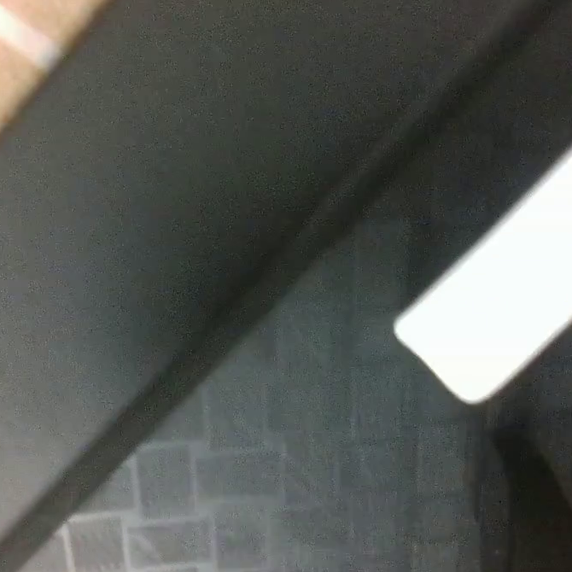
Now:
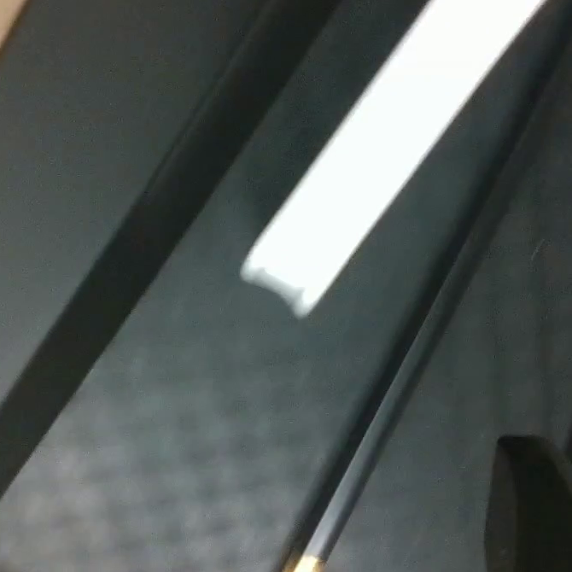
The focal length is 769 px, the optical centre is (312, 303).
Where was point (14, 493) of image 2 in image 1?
[24, 569]
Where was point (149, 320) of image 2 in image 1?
[261, 358]
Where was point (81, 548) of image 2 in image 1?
out of view
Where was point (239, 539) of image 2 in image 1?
out of view
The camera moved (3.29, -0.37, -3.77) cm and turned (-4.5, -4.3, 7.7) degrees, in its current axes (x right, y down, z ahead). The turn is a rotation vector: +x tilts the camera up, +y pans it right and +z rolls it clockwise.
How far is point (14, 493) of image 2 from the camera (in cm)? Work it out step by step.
Same point in image 1: (24, 569)
Lens distortion: small
With the camera's turn undone = (24, 569) rotated by (4.5, 4.3, -7.7) degrees = (126, 528)
Shift in x = 126 - 14 = 112 px
Pixels from centre = 126 - 312 = -186 px
Depth = (focal length · move right - pixels from centre · move ahead) / shift = (769 · 3.29 - (-186) · (-3.77)) / 112 = (2530.01 - 701.22) / 112 = 1828.79 / 112 = 16.3 cm
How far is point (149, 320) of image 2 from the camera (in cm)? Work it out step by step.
Same point in image 1: (261, 358)
Lens distortion: small
With the camera's turn undone = (261, 358) rotated by (4.5, 4.3, -7.7) degrees = (322, 300)
Shift in x = 322 - 149 = 173 px
Pixels from centre = 322 - 312 = 10 px
Depth = (focal length · move right - pixels from centre · move ahead) / shift = (769 · 3.29 - 10 · (-3.77)) / 173 = (2530.01 - (-37.7)) / 173 = 2567.71 / 173 = 14.8 cm
